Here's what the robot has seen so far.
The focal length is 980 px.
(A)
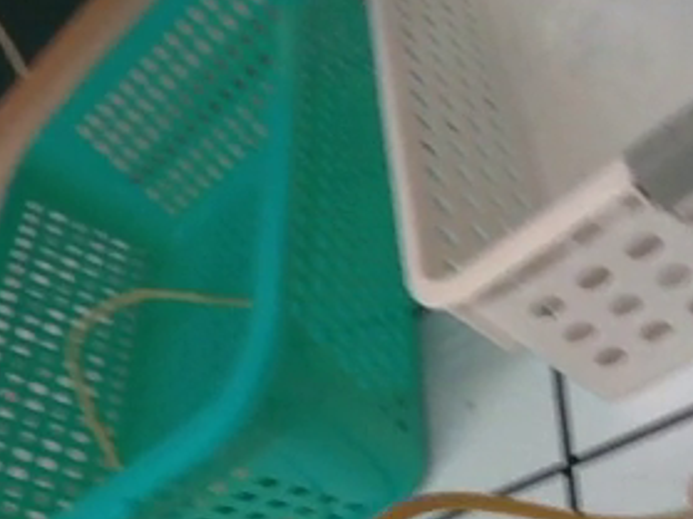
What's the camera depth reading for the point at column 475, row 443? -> Its depth is about 33.5 centimetres.
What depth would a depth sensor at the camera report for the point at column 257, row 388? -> The point at column 257, row 388 sits about 25.4 centimetres away.
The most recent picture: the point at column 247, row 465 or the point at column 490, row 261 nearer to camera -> The point at column 490, row 261 is closer.
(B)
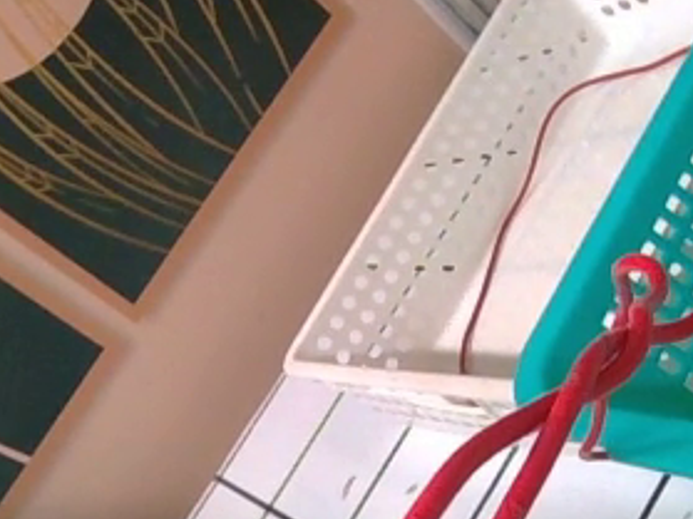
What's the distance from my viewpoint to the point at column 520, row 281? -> It's about 58.9 centimetres away.
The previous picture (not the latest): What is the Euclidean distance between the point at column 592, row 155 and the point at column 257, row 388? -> I'd say 18.0 centimetres.
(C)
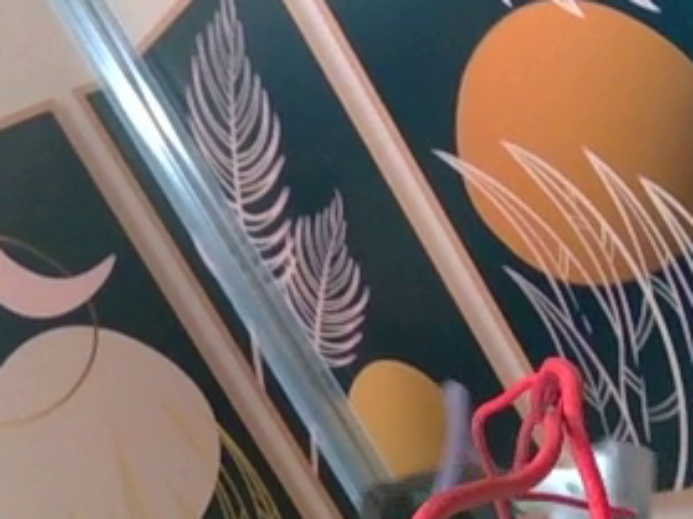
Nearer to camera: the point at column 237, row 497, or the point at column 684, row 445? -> The point at column 684, row 445, by the look of it.
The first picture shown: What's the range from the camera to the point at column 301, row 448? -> Maybe 29.2 centimetres.
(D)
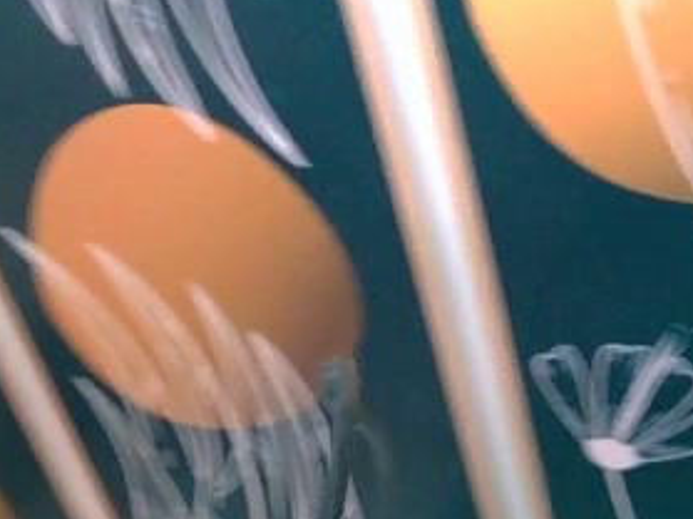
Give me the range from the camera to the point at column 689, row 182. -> Somewhere near 49.3 centimetres.
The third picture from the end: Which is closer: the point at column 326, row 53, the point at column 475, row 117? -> The point at column 475, row 117 is closer to the camera.
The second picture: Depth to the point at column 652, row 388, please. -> Approximately 35.9 centimetres.
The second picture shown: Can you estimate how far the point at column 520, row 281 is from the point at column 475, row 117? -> Estimated: 12.0 centimetres.
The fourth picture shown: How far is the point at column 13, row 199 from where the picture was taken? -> 64.6 centimetres or so.
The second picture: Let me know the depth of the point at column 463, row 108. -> Roughly 64.3 centimetres.
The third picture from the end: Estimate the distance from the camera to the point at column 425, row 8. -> About 92.9 centimetres.
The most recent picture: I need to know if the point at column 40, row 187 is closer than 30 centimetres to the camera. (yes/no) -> No.
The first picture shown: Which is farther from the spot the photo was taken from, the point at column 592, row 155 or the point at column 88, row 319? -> Probably the point at column 88, row 319.
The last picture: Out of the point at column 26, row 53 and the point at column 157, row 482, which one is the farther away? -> Probably the point at column 157, row 482.
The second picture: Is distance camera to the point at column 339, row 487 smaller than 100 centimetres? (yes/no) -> Yes.
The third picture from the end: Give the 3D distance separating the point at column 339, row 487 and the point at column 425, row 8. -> About 49.8 centimetres.
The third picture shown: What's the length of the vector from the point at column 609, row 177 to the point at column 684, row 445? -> My estimate is 24.1 centimetres.
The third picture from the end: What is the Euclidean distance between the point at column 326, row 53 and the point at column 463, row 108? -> It's about 27.1 centimetres.
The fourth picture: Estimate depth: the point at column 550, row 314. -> The point at column 550, row 314 sits about 54.9 centimetres away.
